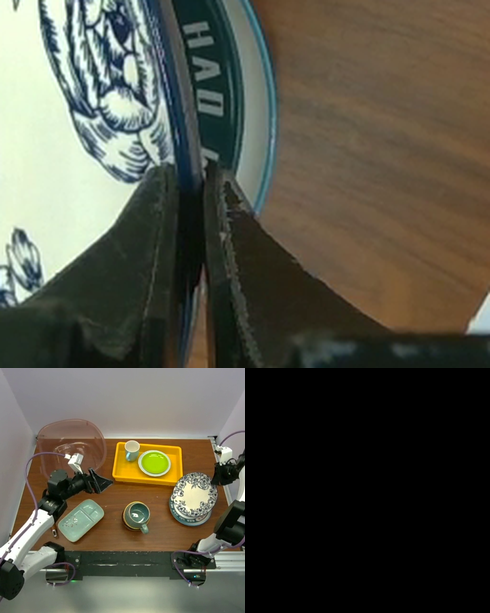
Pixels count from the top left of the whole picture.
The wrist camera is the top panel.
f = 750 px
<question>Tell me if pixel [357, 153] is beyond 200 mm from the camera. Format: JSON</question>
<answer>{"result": true}</answer>
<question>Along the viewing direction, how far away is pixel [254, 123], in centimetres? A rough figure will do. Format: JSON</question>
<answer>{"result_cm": 26}</answer>
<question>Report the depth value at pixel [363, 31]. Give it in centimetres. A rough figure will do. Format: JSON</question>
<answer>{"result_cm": 29}</answer>
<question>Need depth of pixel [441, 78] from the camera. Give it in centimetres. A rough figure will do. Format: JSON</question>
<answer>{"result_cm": 30}</answer>
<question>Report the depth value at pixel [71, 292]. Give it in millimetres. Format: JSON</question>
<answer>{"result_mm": 85}</answer>
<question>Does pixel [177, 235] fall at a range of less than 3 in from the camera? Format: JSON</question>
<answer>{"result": false}</answer>
